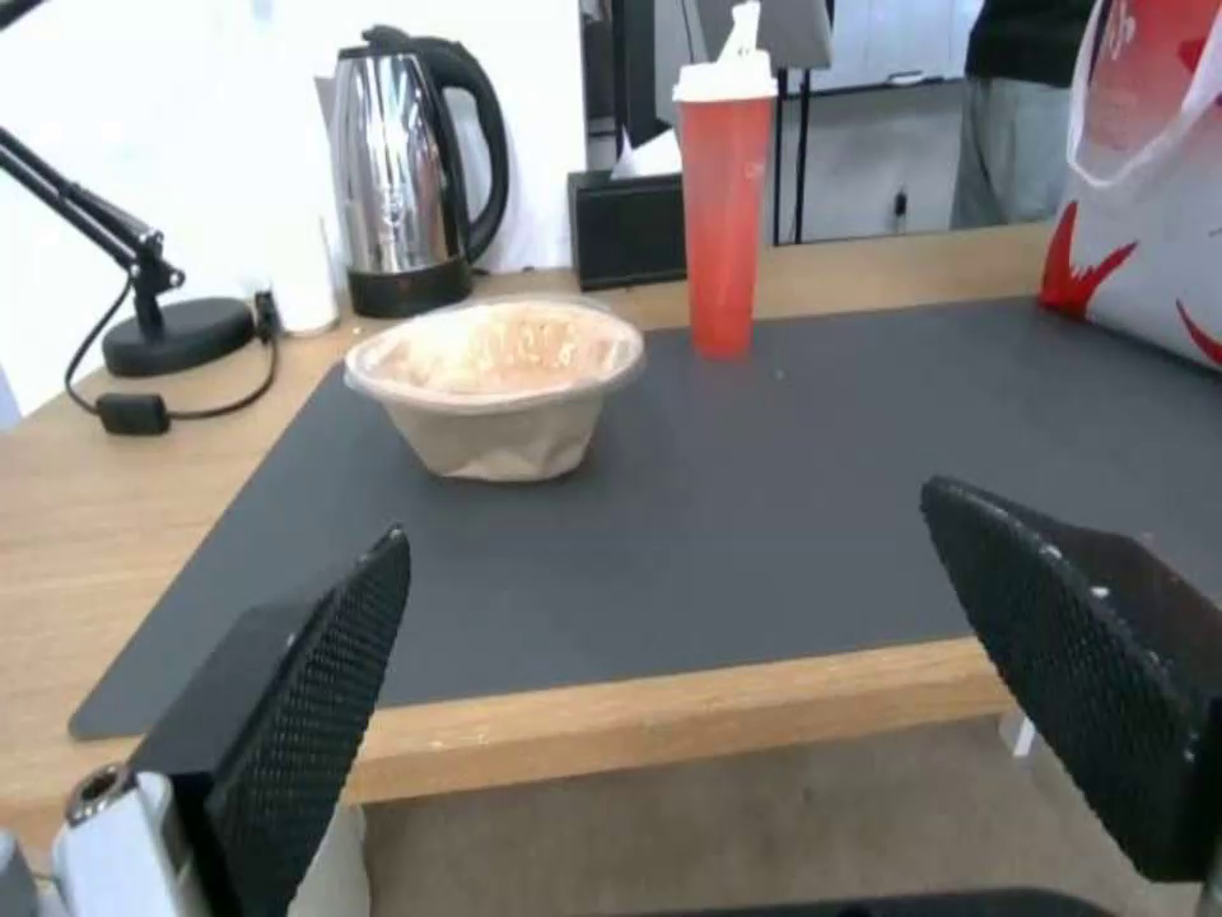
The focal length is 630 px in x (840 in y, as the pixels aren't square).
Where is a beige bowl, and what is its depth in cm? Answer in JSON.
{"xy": [460, 361], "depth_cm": 49.6}
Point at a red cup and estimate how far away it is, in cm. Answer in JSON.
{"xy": [723, 135], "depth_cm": 50.8}
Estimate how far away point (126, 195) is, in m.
0.828
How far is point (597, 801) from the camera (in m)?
1.194
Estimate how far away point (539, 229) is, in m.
0.872
